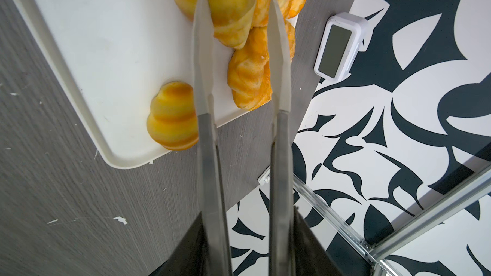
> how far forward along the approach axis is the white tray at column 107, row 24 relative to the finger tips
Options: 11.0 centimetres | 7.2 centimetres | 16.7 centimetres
11.0 centimetres
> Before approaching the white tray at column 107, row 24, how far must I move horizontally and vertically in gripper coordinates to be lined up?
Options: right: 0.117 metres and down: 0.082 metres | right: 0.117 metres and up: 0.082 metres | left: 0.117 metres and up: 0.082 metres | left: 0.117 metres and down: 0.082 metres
left: 0.117 metres and up: 0.082 metres
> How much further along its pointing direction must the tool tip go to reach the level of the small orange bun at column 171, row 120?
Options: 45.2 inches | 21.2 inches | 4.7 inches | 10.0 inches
4.7 inches
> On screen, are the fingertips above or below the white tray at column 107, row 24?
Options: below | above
below
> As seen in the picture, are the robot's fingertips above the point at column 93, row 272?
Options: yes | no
yes
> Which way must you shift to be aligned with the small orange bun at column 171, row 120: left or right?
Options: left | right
left
